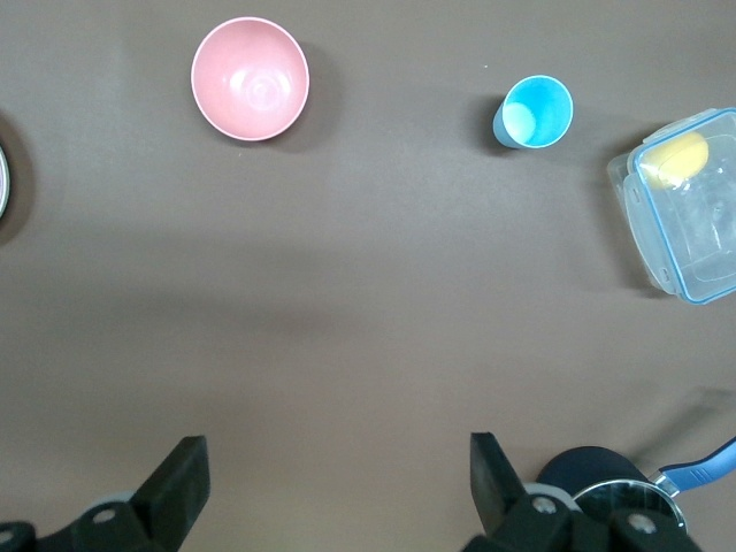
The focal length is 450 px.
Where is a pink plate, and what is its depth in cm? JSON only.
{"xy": [248, 68], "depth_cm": 53.7}
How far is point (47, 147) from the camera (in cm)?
56.9
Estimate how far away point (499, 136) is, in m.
0.547
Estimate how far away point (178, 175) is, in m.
0.574
